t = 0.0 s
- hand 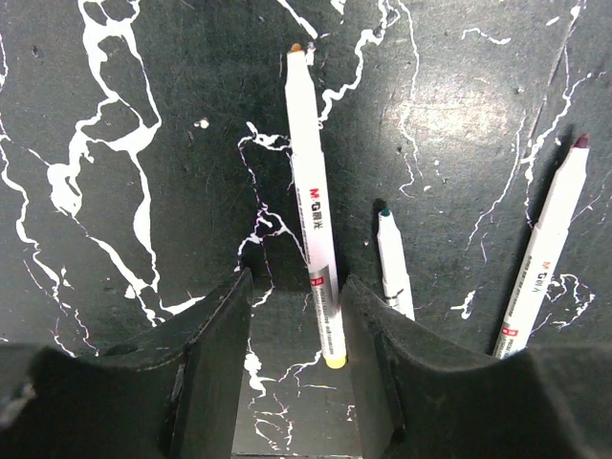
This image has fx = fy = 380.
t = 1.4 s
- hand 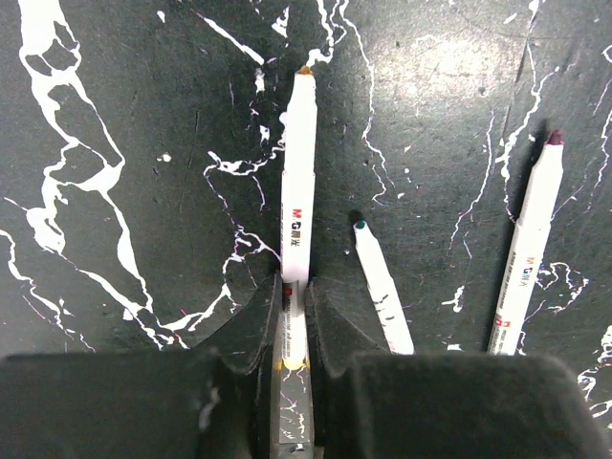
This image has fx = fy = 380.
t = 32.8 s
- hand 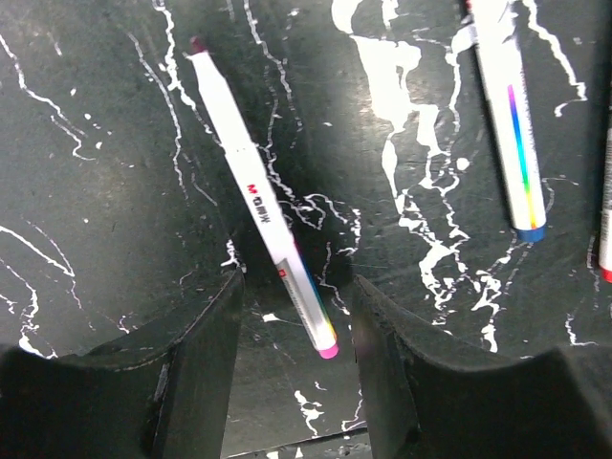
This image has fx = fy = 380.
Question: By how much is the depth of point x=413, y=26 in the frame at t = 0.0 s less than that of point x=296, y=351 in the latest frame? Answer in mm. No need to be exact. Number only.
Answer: 75

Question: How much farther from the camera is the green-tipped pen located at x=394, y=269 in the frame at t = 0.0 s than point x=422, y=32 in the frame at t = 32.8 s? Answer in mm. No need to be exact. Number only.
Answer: 26

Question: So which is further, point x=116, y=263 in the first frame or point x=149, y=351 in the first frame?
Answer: point x=116, y=263 in the first frame

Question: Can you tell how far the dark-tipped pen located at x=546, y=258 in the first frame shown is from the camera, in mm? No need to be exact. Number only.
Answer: 129

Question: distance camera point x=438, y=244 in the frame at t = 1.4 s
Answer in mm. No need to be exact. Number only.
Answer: 136

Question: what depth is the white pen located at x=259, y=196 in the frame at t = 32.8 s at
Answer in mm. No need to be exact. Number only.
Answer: 123

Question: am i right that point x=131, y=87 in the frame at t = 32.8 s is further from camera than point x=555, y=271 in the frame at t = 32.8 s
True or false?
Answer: False.

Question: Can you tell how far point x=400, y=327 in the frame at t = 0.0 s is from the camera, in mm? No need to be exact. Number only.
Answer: 89

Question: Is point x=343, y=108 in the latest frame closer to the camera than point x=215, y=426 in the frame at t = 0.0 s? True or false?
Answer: False.

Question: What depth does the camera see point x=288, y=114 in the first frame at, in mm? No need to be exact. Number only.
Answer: 111

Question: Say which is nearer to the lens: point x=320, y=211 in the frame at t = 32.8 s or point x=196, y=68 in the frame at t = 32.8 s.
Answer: point x=196, y=68 in the frame at t = 32.8 s

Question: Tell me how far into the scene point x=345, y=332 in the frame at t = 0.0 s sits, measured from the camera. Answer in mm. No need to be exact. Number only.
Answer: 133

